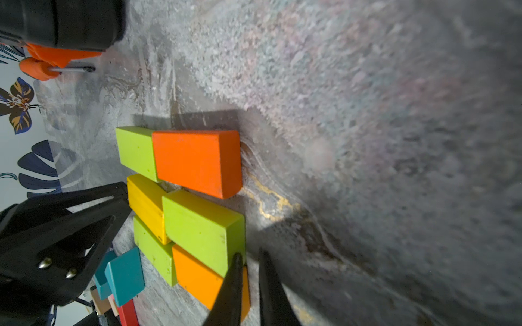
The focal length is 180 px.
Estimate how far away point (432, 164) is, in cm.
5.2
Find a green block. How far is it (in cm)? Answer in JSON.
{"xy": [204, 226], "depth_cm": 9.5}
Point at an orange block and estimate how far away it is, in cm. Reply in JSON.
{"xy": [198, 157], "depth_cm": 8.6}
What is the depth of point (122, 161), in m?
0.145
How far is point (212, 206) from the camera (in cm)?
10.4
